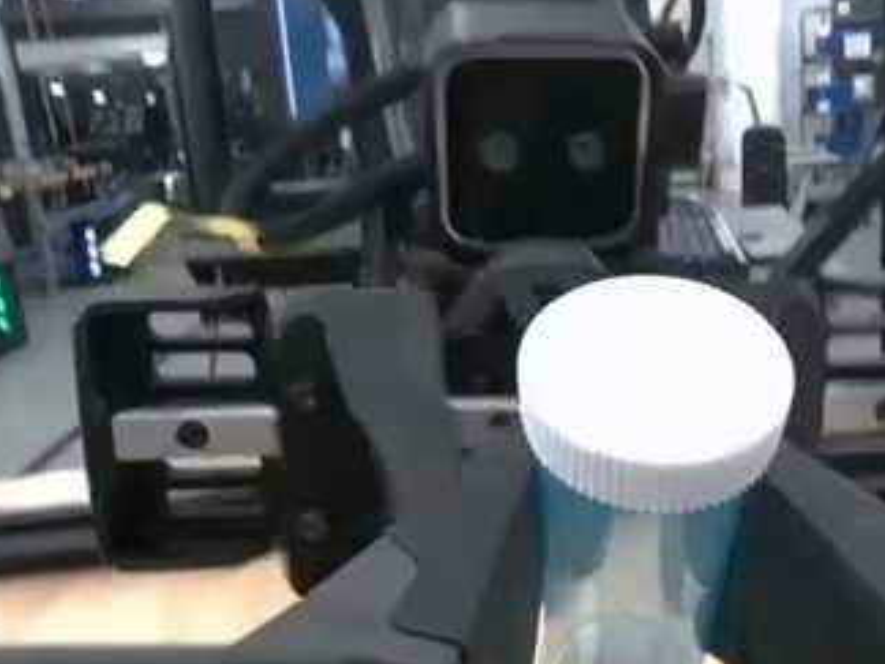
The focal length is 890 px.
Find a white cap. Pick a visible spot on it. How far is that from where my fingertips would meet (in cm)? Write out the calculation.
Where the fingertips would meet: at (639, 470), depth ≈ 11.0 cm
White cap: at (654, 362), depth ≈ 8.5 cm
Ahead = object depth - fingertip depth = 8.5 - 11.0 = -2.5 cm
Right of the fingertips ≈ -0.1 cm
Down from the fingertips ≈ -1.5 cm
Total distance = √(ahead² + right² + down²) = √((-2.5)² + (-0.1)² + (-1.5)²) = 2.9 cm
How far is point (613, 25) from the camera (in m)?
0.194
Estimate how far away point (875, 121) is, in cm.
60.5
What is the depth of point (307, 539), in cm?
16.2
